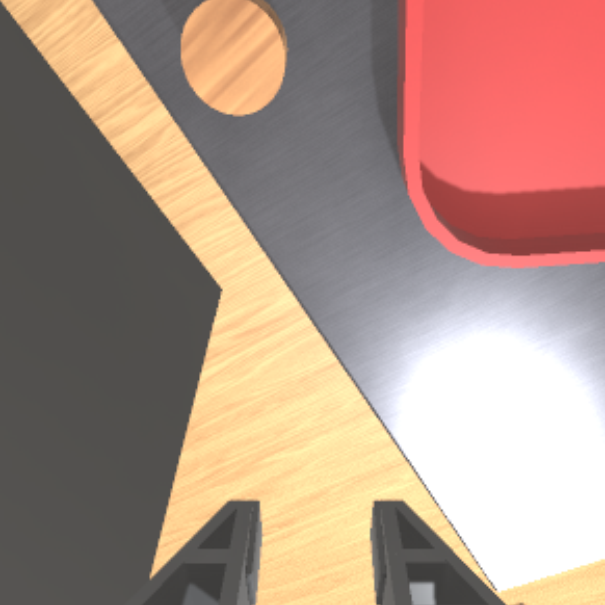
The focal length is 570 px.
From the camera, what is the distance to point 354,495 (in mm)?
1344

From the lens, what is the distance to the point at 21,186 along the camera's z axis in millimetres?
696

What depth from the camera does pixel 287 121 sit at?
20.0 centimetres

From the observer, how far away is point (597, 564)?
1.476 m

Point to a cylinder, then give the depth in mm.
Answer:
(233, 53), 172 mm

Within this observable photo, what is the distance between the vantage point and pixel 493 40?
185 mm

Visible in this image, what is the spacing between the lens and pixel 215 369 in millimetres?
1163

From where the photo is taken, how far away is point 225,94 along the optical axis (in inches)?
6.97

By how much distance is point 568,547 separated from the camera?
12.14 inches
